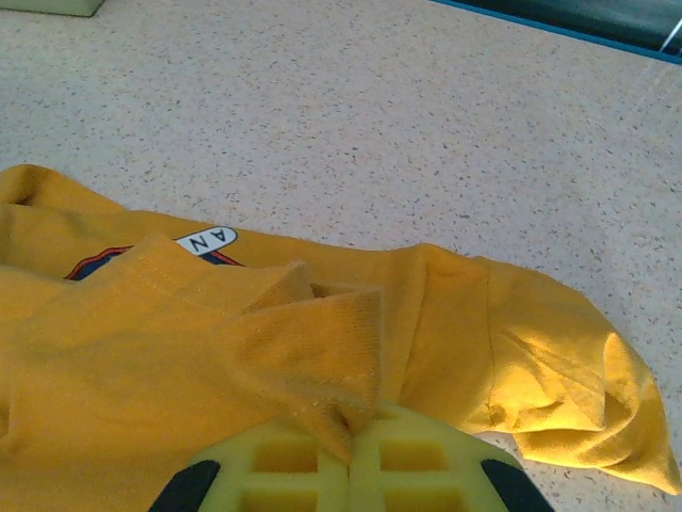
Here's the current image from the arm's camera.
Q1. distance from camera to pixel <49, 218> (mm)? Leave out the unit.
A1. 290

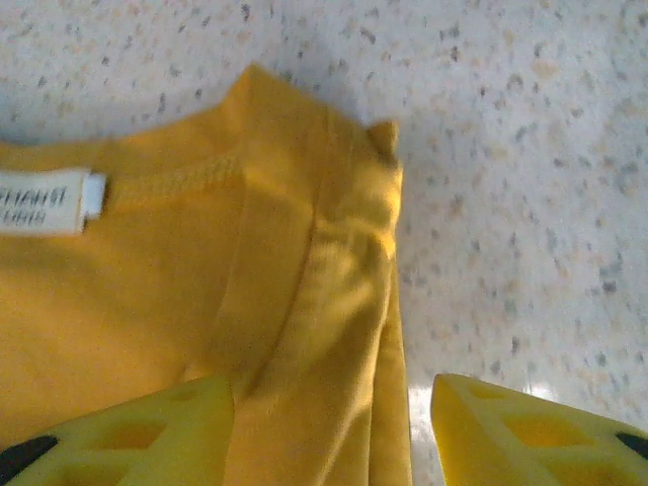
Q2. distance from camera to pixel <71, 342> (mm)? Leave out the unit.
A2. 107

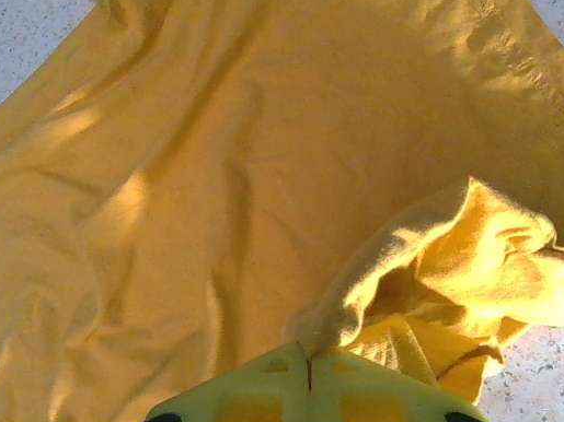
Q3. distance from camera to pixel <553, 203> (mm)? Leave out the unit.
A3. 228

